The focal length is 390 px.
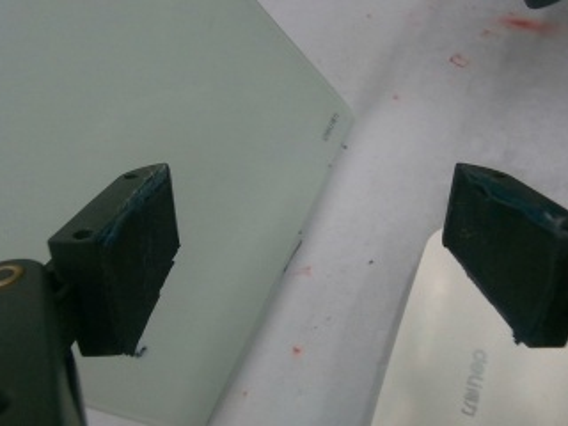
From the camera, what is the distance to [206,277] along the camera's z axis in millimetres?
193

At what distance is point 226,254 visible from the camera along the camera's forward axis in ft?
0.656

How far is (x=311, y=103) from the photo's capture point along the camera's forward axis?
0.238m

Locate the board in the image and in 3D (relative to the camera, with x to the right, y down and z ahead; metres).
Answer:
(82, 125), at (-0.083, -0.036, 0.159)

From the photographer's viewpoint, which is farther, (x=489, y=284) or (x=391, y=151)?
(x=391, y=151)

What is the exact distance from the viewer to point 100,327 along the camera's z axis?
0.076 m

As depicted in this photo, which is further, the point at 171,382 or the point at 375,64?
the point at 375,64

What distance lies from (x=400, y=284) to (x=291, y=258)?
6.4 cm

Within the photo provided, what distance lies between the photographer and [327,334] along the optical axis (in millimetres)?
195

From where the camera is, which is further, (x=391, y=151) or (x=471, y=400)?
(x=391, y=151)

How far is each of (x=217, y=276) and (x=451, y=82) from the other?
0.189 meters

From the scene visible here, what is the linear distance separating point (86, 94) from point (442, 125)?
0.628 feet

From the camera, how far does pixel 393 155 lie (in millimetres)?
235

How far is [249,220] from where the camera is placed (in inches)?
8.22

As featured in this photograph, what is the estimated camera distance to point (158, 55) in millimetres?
179

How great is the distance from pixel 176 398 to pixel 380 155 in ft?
0.575

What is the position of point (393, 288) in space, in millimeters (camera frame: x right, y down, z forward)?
(55, 38, 193)

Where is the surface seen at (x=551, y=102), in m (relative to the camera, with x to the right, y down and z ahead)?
(0.148, -0.062, 0.209)

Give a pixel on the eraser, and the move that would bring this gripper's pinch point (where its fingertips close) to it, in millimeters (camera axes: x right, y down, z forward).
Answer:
[448,364], offset (65, 71, 58)
